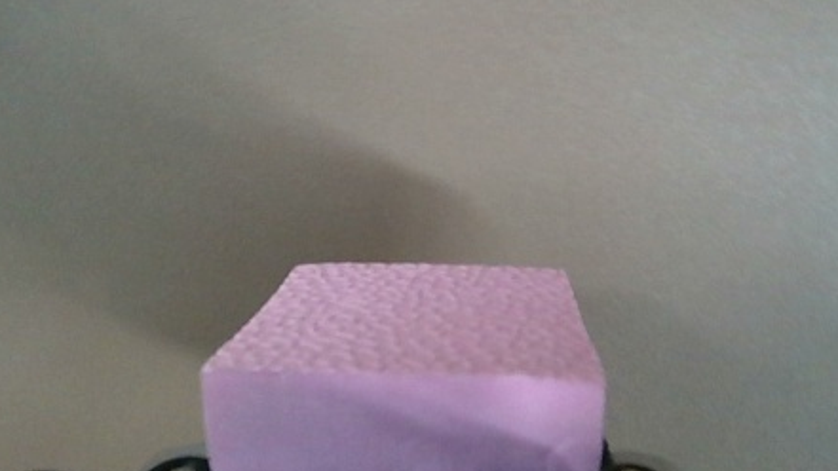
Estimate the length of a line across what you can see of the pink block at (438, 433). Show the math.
Actual size ≈ 5.9 cm
Edge pixels: (208, 433), (601, 433)
Size in pixels = 601 - 208 = 393 px
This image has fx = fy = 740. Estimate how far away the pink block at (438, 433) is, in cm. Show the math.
Depth = focal length × actual size / size in pixels = 740 × 5.9 / 393 = 11.1 cm
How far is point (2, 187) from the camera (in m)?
0.219
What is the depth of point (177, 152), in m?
0.217
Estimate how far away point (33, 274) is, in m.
0.224
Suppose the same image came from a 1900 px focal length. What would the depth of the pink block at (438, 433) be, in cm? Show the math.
Depth = focal length × actual size / size in pixels = 1900 × 5.9 / 393 = 28.5 cm
